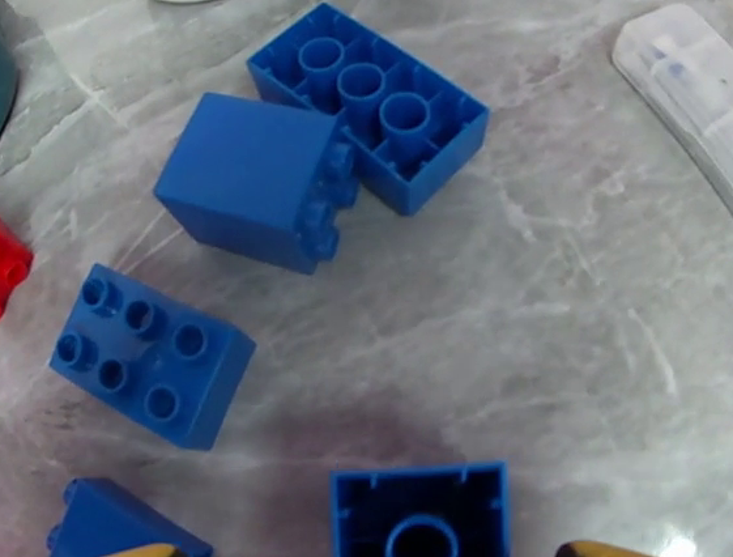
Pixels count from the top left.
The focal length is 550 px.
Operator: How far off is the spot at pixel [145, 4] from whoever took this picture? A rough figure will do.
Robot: 194 mm
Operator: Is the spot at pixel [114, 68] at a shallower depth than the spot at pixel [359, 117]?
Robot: no
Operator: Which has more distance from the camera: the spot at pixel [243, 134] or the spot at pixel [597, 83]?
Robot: the spot at pixel [597, 83]
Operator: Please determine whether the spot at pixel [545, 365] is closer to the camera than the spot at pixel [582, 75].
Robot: yes
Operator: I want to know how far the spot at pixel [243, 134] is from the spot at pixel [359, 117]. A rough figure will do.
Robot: 33 mm
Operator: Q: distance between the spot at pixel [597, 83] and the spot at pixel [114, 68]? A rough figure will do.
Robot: 176 mm
